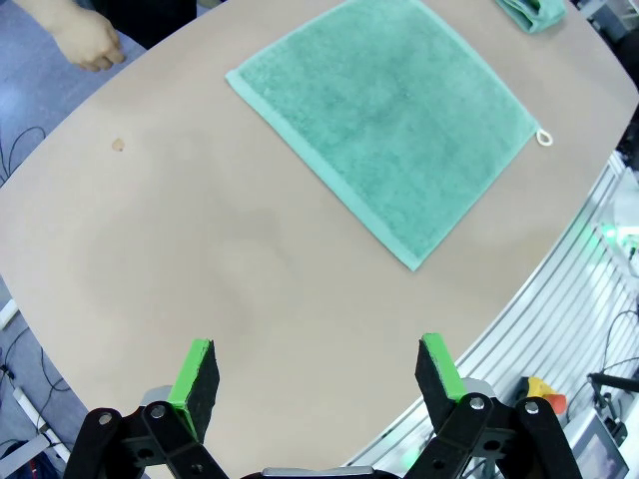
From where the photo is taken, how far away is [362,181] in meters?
0.44

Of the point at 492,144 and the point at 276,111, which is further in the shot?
the point at 492,144

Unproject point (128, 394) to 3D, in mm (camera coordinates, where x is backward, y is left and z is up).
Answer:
(-378, 235, -184)

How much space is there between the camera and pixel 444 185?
0.45 metres

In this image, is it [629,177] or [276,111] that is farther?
[629,177]

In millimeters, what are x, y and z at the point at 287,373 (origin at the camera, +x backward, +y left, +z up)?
(-406, 37, -151)

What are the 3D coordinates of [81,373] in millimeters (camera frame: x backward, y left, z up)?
(-372, 302, -164)

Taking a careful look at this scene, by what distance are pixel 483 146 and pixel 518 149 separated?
0.218 ft

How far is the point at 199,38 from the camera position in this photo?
1.419 feet

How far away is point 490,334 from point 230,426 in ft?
1.52

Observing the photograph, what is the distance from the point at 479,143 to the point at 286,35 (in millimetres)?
312

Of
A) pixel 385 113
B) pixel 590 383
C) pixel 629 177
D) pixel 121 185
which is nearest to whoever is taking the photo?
pixel 121 185

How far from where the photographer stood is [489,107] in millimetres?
476

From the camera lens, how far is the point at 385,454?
542 mm

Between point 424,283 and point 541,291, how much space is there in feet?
1.15

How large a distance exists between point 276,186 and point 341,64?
19.6 cm

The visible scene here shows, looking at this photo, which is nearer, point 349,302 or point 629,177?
point 349,302

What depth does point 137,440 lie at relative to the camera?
0.09 meters

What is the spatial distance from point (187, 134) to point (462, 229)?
0.37 metres

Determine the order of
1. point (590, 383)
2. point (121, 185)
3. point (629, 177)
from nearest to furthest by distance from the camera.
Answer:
point (121, 185)
point (590, 383)
point (629, 177)

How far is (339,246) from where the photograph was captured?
428 mm

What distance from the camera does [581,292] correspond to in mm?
625

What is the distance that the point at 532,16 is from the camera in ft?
1.56
